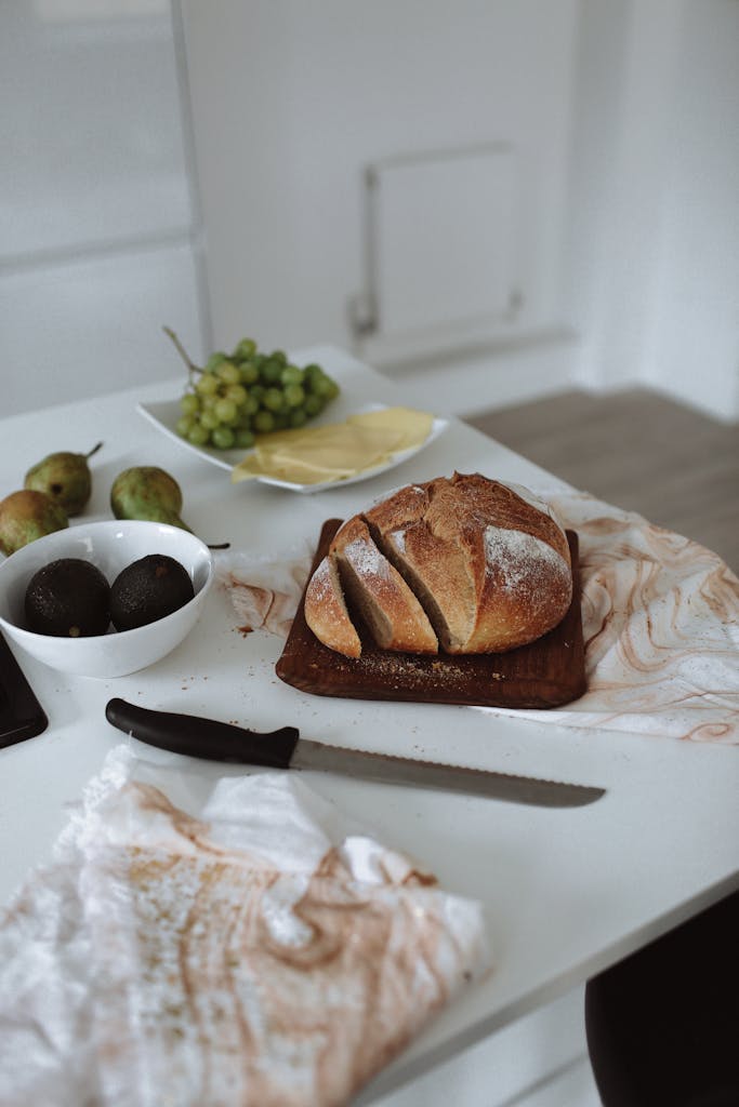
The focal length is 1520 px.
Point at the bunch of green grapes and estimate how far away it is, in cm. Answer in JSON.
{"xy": [249, 397], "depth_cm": 136.9}
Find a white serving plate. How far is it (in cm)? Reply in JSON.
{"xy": [234, 457], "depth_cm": 136.9}
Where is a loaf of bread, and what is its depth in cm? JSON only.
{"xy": [445, 570], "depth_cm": 107.2}
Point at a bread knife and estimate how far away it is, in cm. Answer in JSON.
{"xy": [331, 756], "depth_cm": 99.9}
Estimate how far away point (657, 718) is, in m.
1.016
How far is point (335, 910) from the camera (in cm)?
89.0
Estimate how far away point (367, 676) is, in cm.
105.9
